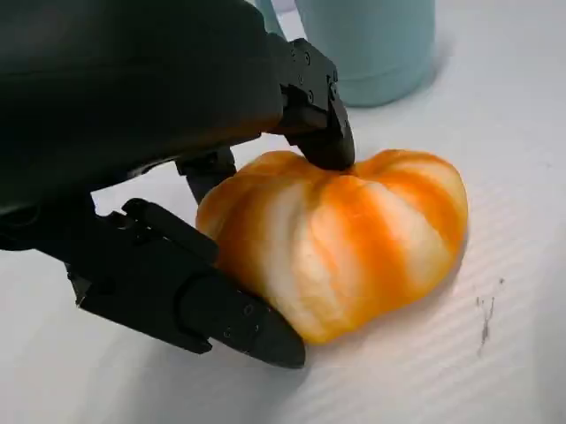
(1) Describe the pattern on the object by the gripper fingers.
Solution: It has alternating orange and pale cream bands.
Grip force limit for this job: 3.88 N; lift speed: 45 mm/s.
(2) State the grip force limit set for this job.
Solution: The grip force limit is 3.88 N.
(3) What's the distance to the bread at pixel x=345, y=251 from the camera position? Tell me briefly.
Solution: The depth is 11.0cm.
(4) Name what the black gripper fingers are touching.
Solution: an orange and cream bread roll
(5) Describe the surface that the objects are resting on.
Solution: a white tabletop
(6) What depth does the camera see the point at x=484, y=147 at? Tell me briefly.
Solution: Approximately 16.3cm.
